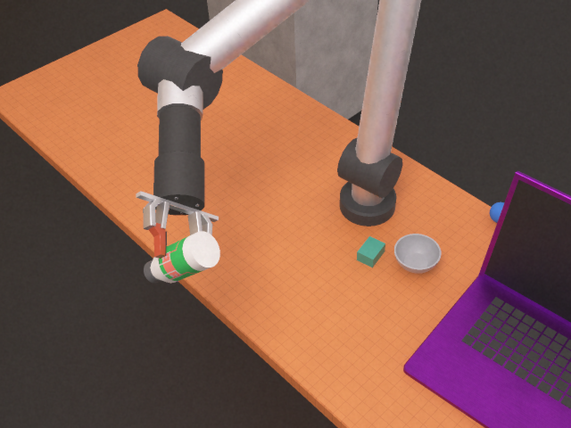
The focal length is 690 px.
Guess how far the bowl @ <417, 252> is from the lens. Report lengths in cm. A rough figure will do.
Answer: 123 cm.
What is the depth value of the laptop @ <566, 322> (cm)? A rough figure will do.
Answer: 110 cm.
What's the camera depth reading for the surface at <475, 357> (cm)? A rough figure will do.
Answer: 107 cm.
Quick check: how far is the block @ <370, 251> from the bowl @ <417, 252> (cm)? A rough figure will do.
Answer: 9 cm.
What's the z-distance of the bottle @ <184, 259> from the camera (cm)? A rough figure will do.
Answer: 83 cm.
